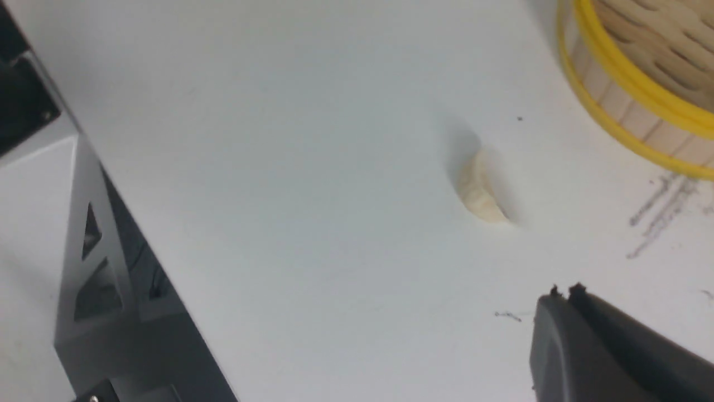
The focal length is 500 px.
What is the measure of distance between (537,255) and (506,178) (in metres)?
0.058

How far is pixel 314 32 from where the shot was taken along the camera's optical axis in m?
0.418

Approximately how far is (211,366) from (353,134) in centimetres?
20.6

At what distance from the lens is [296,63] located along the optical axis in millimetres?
412

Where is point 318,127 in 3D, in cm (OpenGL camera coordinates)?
(-3.8, 6.5, -39.2)

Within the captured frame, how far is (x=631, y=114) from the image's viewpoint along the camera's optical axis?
32.0 centimetres

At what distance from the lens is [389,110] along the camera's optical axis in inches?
15.21

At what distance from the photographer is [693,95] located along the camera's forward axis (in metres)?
0.319

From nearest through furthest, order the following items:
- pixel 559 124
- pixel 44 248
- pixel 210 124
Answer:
pixel 559 124, pixel 210 124, pixel 44 248

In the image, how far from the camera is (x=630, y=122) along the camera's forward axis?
32.7cm

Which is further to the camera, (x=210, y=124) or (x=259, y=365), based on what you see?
(x=210, y=124)

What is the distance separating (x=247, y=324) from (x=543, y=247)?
21.1 centimetres

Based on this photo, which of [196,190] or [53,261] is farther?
[53,261]

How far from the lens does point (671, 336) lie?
31.4 centimetres

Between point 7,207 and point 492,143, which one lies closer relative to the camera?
point 492,143

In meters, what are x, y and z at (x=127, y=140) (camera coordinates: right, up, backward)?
(-0.197, 0.057, -0.417)

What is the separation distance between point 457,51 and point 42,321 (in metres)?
0.431

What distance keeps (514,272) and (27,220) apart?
0.417m

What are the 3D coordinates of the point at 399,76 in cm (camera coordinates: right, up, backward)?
(2.5, 10.4, -39.3)

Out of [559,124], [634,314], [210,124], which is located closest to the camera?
[634,314]

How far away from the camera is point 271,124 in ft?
1.311

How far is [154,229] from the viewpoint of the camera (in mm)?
390

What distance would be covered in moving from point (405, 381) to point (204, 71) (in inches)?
11.58
